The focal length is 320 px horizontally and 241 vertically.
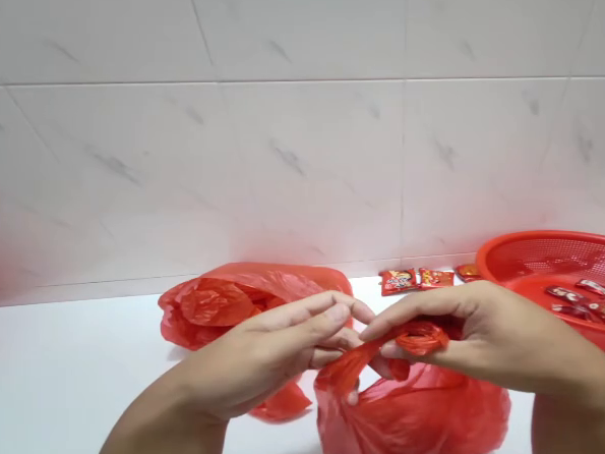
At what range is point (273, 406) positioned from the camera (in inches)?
14.42

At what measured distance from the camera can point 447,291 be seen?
6.85 inches

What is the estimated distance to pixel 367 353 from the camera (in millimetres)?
199

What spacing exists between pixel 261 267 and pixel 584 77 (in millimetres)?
627

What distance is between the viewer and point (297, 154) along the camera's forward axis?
53.2 centimetres

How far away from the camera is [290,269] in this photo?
1.761 ft

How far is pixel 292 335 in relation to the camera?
18.7 centimetres

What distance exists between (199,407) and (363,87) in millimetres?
505

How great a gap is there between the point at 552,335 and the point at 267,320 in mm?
171

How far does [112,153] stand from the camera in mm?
556

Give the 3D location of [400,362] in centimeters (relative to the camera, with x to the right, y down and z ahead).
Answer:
(6.2, 11.8, 19.1)

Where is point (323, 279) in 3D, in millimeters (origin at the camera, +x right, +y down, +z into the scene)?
(35, 115, 528)

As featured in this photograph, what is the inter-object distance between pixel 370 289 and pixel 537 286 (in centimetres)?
33.1

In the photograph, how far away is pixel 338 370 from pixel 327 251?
1.436 ft

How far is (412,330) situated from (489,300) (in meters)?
0.057

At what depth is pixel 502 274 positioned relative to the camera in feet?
1.906

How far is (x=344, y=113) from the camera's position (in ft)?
1.603

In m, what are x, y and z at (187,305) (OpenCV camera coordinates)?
(-0.143, 0.137, 0.449)
